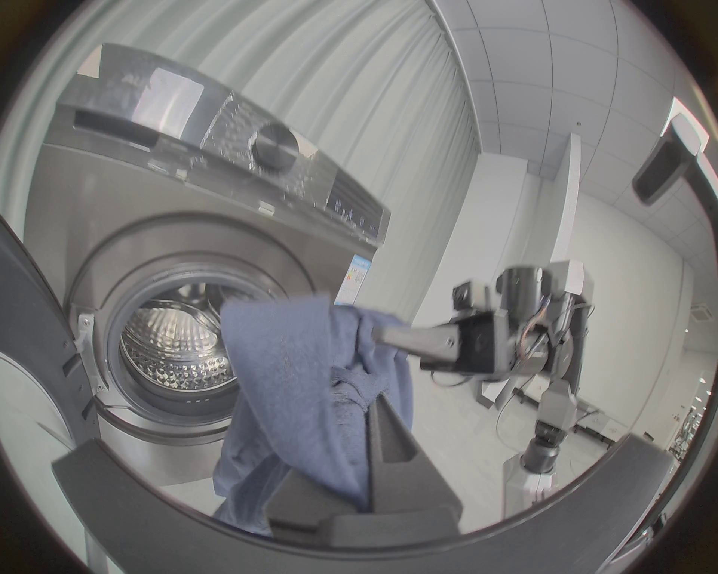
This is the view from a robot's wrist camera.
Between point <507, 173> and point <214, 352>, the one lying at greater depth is point <507, 173>.
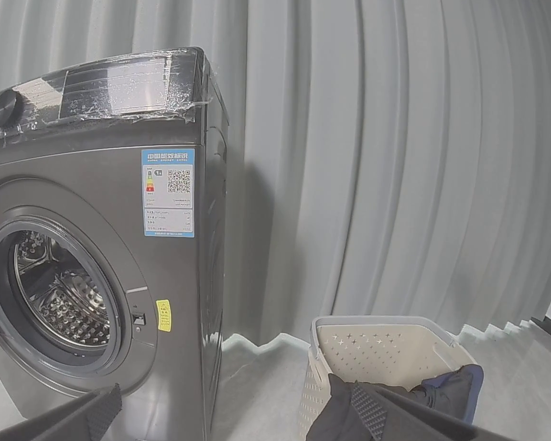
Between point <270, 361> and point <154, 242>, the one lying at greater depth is point <270, 361>.
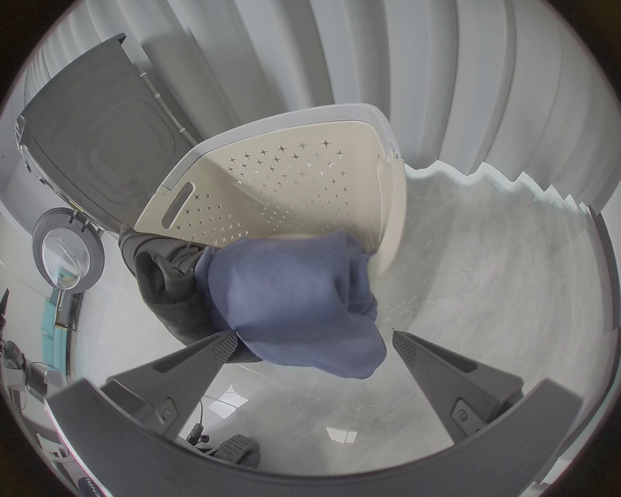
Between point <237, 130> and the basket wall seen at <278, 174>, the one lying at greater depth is the basket wall seen at <278, 174>.
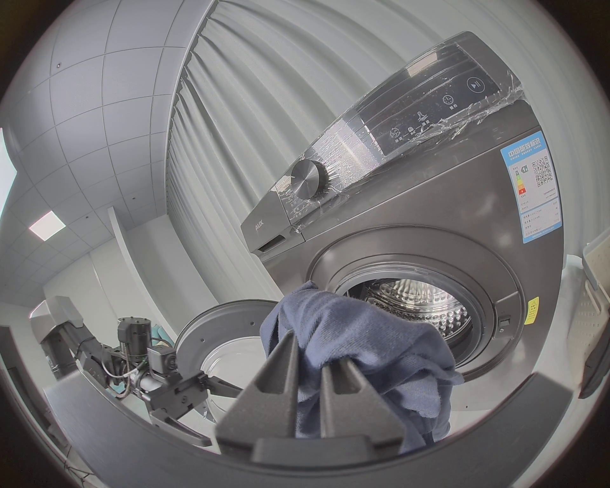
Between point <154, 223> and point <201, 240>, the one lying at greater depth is point <154, 223>.
